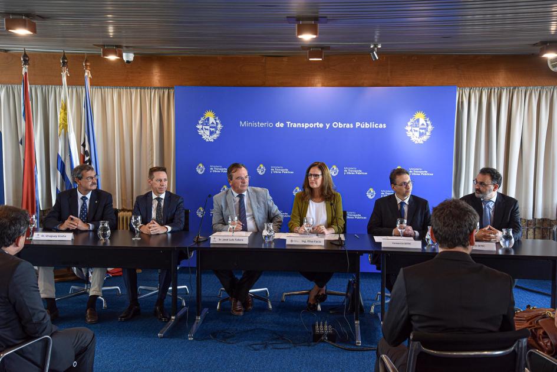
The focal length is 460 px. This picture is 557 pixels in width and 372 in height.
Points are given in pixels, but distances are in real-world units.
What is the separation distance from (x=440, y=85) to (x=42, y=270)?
16.0ft

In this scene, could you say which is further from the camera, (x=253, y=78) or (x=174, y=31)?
(x=253, y=78)

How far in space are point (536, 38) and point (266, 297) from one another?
12.6 feet

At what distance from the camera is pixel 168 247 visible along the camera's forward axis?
3480 millimetres

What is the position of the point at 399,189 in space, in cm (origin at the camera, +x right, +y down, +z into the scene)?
(112, 4, 419)

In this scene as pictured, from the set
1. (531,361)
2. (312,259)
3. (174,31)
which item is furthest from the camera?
(174,31)

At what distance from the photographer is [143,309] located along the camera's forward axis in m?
4.37

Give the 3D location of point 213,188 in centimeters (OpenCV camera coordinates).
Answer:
(-82, 3, 569)

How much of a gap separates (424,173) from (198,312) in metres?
3.19

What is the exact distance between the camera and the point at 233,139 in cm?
568

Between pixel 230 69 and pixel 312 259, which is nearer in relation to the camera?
pixel 312 259

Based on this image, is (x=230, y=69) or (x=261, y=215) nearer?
(x=261, y=215)

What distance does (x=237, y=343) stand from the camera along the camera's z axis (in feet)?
11.7

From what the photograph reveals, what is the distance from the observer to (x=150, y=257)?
3.63 metres

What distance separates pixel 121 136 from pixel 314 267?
3.66 metres

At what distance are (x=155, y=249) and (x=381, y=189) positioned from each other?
120 inches

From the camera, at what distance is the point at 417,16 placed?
12.9 ft

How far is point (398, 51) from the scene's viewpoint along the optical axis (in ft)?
18.0

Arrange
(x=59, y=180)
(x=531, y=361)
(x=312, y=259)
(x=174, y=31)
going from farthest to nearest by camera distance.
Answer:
(x=59, y=180), (x=174, y=31), (x=312, y=259), (x=531, y=361)

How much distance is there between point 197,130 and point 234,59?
3.49 ft

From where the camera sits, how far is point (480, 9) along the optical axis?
3689mm

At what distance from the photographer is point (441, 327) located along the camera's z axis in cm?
177

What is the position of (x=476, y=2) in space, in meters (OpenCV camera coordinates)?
(1.52, -1.40, 3.50)
